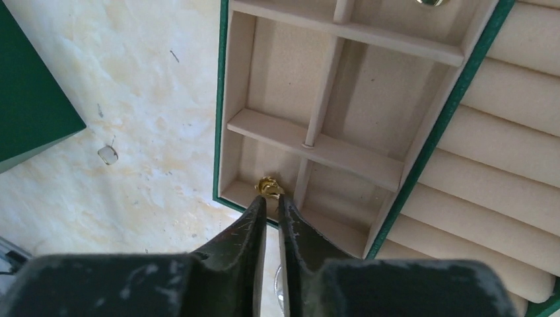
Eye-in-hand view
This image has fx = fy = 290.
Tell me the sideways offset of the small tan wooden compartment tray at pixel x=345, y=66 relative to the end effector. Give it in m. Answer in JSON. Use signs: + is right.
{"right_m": 0.031}
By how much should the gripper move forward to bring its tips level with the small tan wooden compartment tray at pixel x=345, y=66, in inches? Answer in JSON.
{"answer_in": 1.0}
